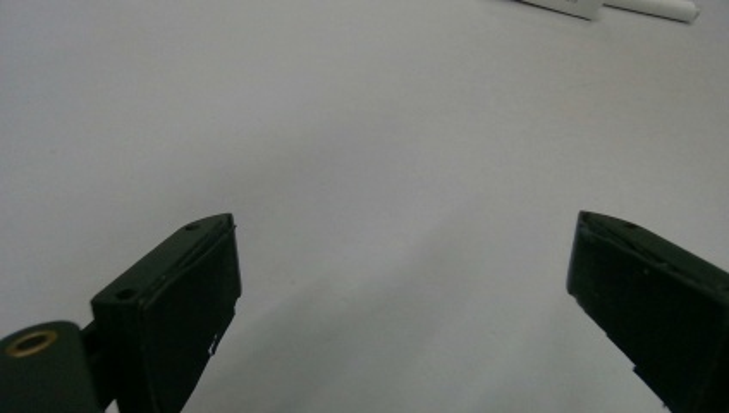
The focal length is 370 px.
Depth to pixel 28,54, please. A rough figure will do. Tell me briefly.
Around 19 cm.
Tell me the distance from the camera to pixel 377,295. A rough figure will do. Tell me briefly.
Estimated at 14 cm.
Would you say pixel 348,166 or pixel 78,288 is farther from the camera? Answer in a sentence.
Pixel 348,166 is further.
How much more distant than pixel 212,331 is pixel 609,38? A rough figure will do. Tell me briefly.
17 cm behind.
